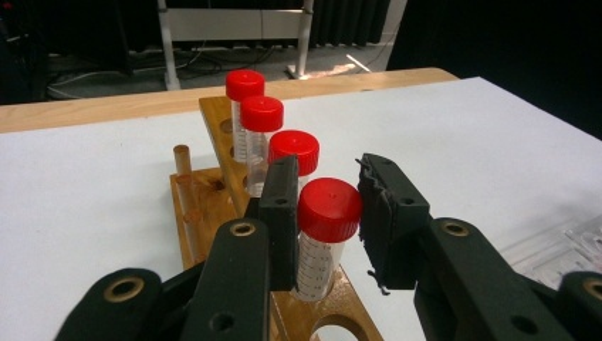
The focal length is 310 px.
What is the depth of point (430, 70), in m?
0.66
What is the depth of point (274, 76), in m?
1.92
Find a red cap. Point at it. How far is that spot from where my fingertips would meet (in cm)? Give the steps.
Where the fingertips would meet: at (327, 191), depth ≈ 11.4 cm
Red cap: at (328, 209), depth ≈ 8.8 cm
Ahead = object depth - fingertip depth = 8.8 - 11.4 = -2.6 cm
Right of the fingertips ≈ -0.2 cm
Down from the fingertips ≈ 0.4 cm
Straight-line distance = √(ahead² + right² + down²) = √((-2.6)² + (-0.2)² + 0.4²) = 2.6 cm
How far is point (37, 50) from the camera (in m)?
1.50
